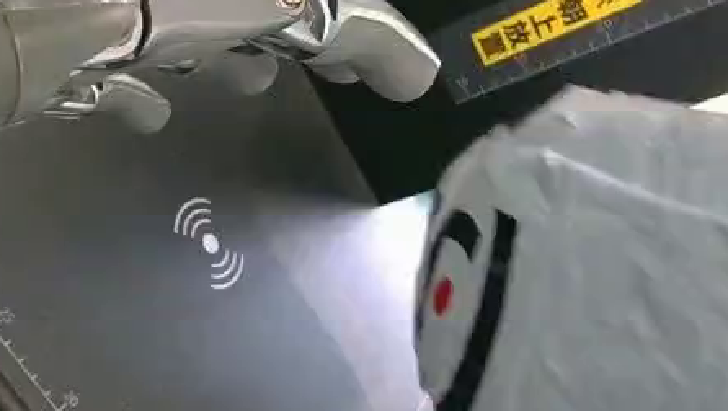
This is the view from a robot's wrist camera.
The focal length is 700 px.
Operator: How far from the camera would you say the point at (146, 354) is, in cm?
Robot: 34.0
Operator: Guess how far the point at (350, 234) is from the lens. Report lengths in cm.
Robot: 51.4
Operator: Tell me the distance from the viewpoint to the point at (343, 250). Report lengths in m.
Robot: 0.503
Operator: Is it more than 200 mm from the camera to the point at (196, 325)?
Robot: Yes.
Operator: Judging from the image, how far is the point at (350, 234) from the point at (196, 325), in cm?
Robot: 16.9
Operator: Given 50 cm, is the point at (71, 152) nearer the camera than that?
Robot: Yes.
